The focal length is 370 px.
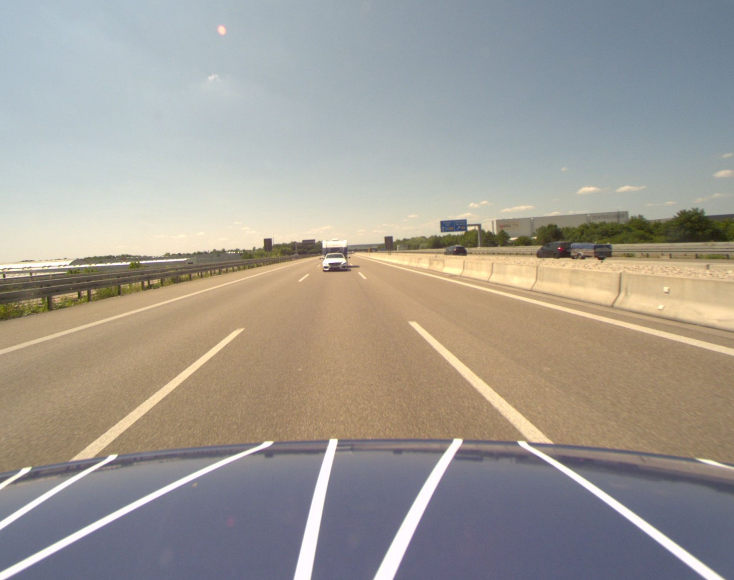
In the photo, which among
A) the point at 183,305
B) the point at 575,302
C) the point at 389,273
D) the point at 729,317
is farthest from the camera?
the point at 389,273

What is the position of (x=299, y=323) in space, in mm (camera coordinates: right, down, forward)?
(-1626, 760, 8575)

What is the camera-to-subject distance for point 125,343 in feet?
22.5

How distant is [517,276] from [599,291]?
4238 mm

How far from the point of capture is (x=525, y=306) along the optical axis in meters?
10.0

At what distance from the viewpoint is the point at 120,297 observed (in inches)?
604

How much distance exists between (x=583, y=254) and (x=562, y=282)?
70.8 ft

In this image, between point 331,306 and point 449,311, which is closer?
point 449,311

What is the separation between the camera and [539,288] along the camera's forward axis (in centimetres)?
1224

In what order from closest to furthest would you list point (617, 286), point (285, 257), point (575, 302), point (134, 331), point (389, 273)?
point (134, 331) → point (617, 286) → point (575, 302) → point (389, 273) → point (285, 257)

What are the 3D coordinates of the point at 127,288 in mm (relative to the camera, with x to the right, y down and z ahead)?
(-11340, -61, 16388)

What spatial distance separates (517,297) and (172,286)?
56.3ft

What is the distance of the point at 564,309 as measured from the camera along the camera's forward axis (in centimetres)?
955

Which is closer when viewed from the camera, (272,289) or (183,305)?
(183,305)

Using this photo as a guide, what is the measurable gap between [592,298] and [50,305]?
16371 millimetres

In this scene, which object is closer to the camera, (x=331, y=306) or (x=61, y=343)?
(x=61, y=343)

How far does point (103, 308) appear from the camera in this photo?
38.4ft

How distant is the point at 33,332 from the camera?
26.7 ft

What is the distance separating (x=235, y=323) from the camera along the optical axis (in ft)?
28.3

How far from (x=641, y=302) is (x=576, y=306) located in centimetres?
156

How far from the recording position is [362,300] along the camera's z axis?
11.9m

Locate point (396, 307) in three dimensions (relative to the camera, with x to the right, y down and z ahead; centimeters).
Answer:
(76, 47, 1049)

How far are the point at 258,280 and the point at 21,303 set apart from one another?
1238 centimetres
